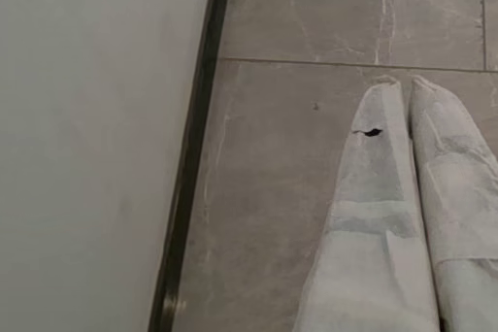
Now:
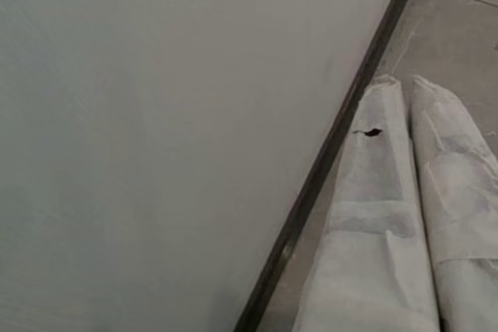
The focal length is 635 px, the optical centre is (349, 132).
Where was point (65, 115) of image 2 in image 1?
out of view
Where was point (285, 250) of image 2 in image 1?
out of view
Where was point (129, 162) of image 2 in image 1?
out of view
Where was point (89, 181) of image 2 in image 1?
out of view
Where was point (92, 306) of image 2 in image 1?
out of view
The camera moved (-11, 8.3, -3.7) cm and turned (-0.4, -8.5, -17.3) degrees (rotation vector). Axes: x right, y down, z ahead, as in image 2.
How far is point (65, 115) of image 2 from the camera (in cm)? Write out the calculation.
In image 1: out of view, so can't triangulate
Depth by eye ≈ 28.5 cm
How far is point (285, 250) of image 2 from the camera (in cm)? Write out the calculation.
In image 1: out of view, so can't triangulate
Depth by eye ≈ 74.0 cm
